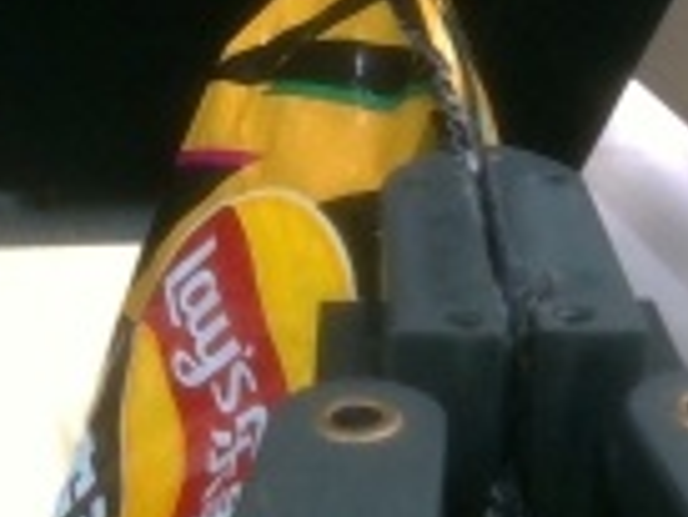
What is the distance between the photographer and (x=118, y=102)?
1560 millimetres

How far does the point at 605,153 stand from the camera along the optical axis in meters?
2.640

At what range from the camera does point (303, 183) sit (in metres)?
0.154

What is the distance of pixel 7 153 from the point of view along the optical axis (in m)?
1.545

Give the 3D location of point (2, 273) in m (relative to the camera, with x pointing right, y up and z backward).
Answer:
(-0.191, -0.007, -0.618)

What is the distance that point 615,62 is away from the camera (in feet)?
4.922

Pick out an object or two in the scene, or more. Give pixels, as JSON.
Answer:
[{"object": "chip bag", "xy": [228, 343]}]

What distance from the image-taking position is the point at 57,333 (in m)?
0.593

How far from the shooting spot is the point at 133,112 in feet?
5.185

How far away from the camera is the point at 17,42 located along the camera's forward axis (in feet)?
4.664
